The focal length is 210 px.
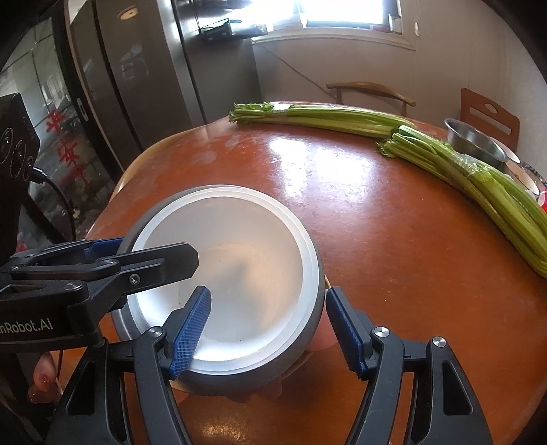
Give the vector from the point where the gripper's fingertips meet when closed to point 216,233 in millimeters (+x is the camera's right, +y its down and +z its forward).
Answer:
(-37, -37, 10)

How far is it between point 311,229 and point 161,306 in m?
0.17

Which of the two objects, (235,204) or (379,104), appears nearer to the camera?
(235,204)

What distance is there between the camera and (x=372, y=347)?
69mm

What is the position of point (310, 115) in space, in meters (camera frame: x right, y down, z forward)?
(0.084, -0.245, 0.379)

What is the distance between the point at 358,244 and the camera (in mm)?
205

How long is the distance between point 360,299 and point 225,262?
120 millimetres

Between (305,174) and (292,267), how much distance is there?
0.21 metres

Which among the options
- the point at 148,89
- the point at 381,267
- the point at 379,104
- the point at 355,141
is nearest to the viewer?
the point at 381,267

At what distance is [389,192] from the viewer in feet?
0.81

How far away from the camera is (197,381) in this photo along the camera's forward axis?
0.253ft

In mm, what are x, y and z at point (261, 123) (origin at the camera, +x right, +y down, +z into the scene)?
(-20, -258, 446)

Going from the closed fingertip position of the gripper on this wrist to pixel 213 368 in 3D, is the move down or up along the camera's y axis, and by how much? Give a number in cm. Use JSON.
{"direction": "down", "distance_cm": 2.5}

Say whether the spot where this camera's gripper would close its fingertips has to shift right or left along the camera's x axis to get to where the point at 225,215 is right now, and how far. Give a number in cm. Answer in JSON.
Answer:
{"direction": "left", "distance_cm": 3.0}

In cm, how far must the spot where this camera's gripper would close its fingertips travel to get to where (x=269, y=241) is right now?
3.2

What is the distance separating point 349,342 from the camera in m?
0.08

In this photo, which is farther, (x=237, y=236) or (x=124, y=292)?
(x=237, y=236)

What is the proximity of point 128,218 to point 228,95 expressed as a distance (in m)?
0.87

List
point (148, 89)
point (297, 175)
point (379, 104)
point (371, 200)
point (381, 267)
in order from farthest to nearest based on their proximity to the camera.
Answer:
point (379, 104) → point (148, 89) → point (297, 175) → point (371, 200) → point (381, 267)

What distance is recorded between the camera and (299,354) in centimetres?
9.6

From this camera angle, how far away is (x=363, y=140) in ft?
1.13

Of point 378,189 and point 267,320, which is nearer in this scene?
point 267,320

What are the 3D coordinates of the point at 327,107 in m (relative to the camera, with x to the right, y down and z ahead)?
(0.115, -0.254, 0.359)

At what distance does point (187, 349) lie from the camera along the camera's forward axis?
77mm

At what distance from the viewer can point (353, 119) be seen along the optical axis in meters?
0.35

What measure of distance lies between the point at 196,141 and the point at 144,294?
1.427ft

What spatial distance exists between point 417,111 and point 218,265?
1.30m
